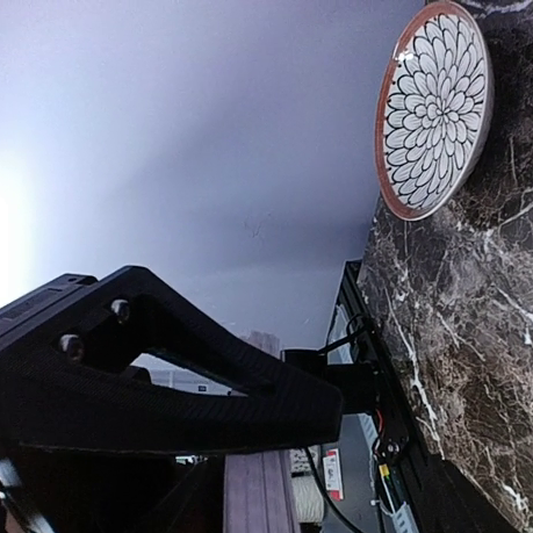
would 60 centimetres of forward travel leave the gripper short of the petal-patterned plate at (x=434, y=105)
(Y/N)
N
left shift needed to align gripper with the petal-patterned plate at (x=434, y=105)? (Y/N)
N
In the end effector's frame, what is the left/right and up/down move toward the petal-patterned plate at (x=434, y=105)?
right 10.6 centimetres and up 8.8 centimetres
